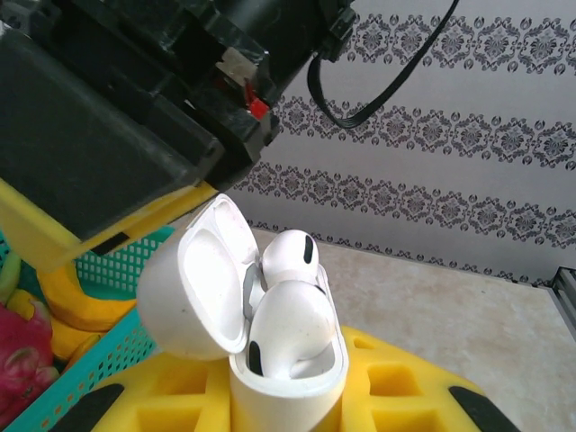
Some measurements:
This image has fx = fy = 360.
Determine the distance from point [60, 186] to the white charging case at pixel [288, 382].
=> roughly 8cm
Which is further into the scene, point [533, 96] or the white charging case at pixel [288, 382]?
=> point [533, 96]
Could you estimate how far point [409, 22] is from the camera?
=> roughly 53cm
